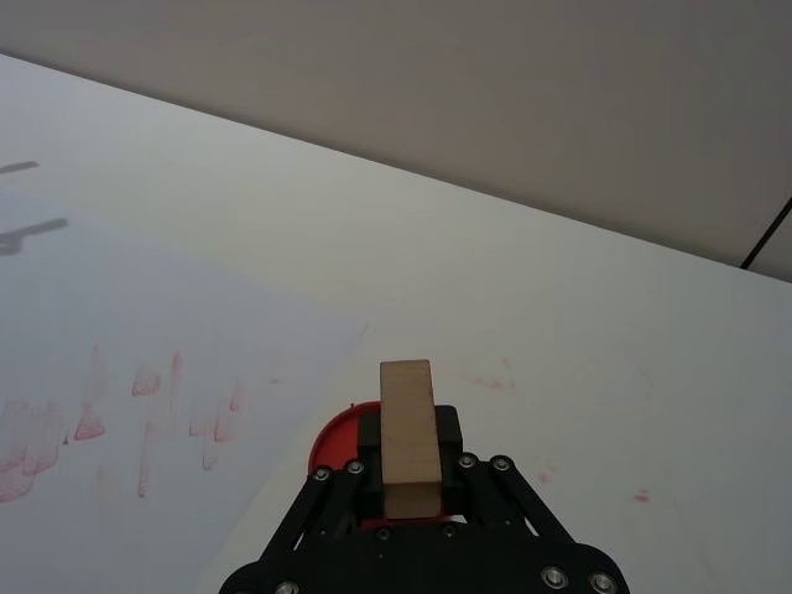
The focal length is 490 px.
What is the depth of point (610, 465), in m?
0.231
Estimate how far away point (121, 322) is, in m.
0.259
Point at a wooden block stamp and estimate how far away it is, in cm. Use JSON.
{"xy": [408, 433], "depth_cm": 15.0}
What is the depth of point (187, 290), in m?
0.281
